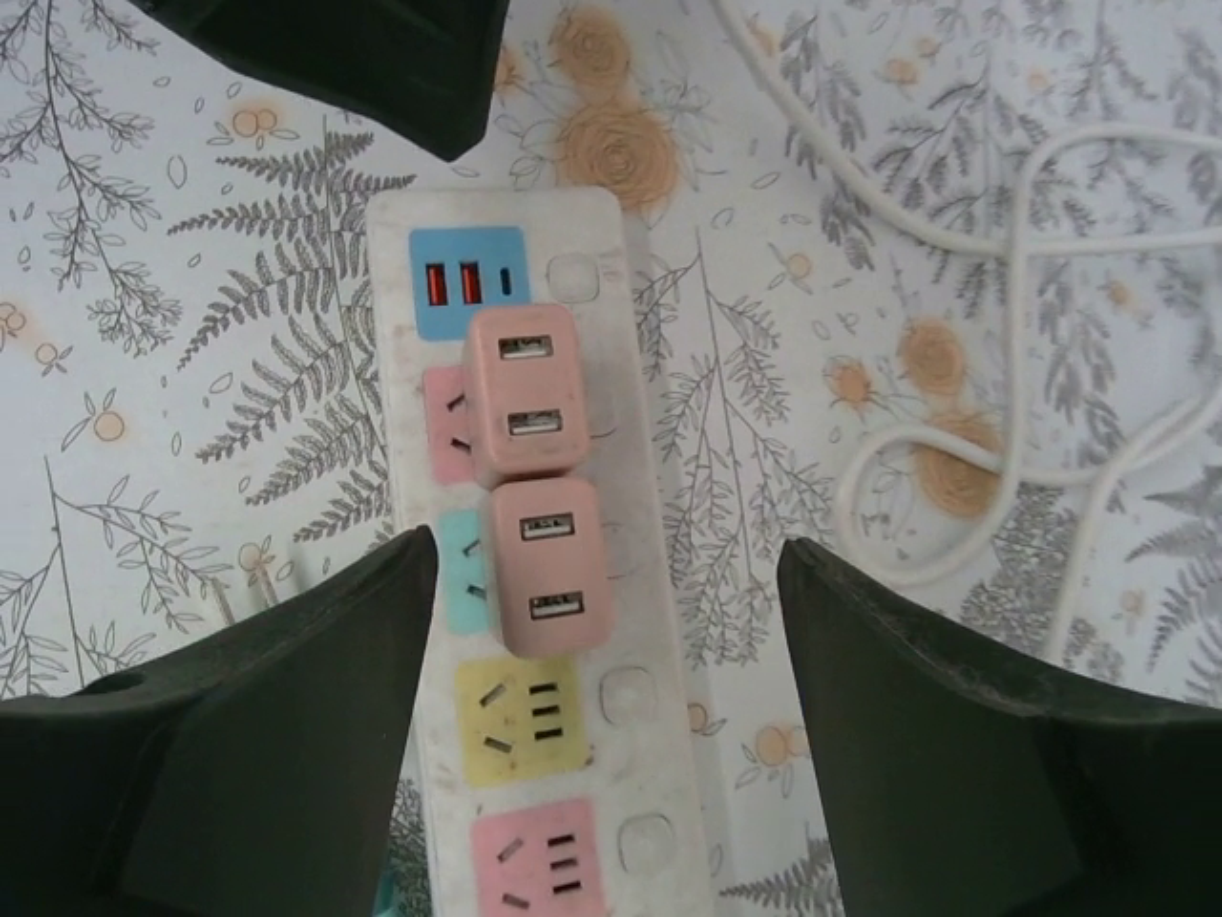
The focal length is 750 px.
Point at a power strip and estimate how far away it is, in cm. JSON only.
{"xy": [562, 803], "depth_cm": 20.9}
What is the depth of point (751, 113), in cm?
28.7
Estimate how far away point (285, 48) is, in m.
0.130
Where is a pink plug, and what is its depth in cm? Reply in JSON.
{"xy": [524, 383], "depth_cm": 17.6}
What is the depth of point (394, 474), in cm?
21.1
